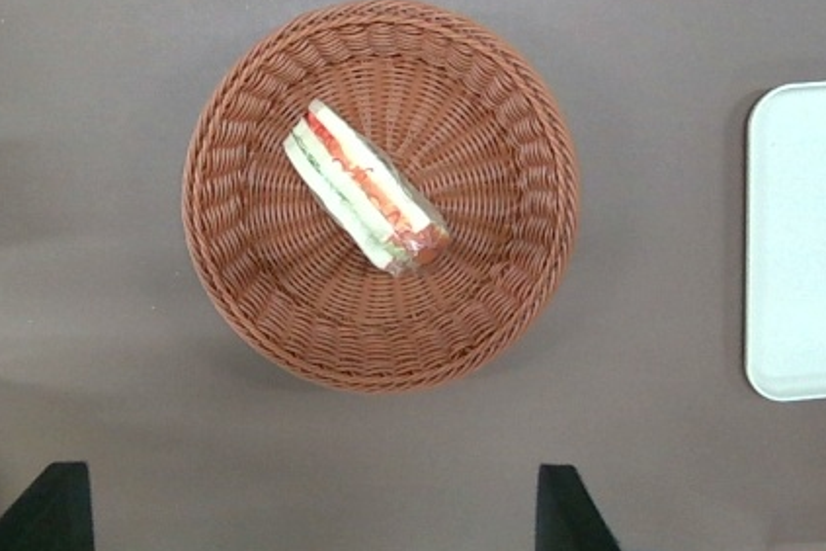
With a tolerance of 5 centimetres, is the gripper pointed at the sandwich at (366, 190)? yes
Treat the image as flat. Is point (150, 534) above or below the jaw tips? below
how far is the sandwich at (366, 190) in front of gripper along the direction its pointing about 35.6 centimetres
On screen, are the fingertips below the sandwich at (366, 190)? yes
